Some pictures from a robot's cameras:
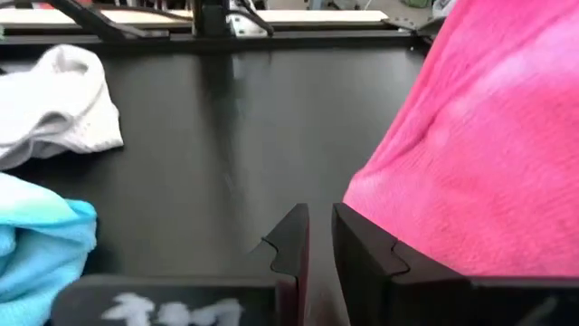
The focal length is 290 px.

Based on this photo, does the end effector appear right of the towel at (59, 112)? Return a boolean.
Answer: true
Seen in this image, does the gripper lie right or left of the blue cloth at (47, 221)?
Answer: right
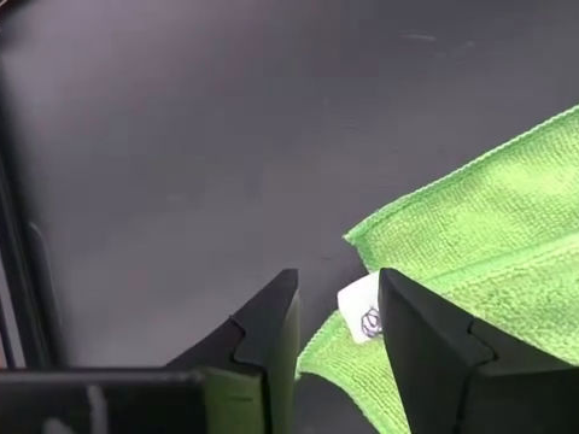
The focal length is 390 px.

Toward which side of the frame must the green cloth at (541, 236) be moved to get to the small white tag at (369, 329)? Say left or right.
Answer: left
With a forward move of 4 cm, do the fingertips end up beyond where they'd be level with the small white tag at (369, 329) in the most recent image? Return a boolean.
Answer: true
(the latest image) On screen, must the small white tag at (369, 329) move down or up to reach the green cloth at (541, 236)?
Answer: up
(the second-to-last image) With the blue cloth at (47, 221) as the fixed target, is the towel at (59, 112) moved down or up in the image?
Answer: down
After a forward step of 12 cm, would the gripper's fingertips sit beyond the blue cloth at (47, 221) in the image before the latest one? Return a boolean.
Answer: true
